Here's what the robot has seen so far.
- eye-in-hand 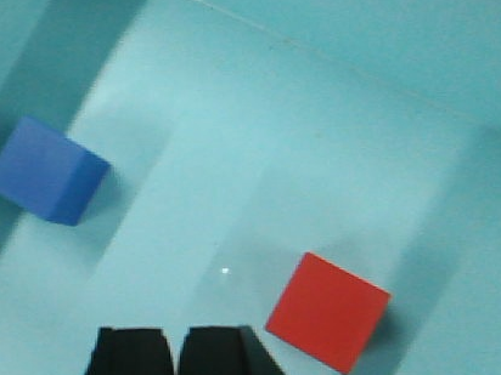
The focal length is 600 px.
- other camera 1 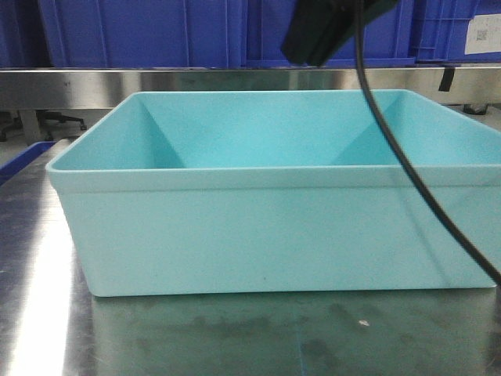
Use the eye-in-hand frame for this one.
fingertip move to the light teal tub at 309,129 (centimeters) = right: 6.7 / up: 0.2 / forward: 17.9
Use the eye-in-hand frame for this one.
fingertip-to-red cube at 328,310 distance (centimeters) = 12.2
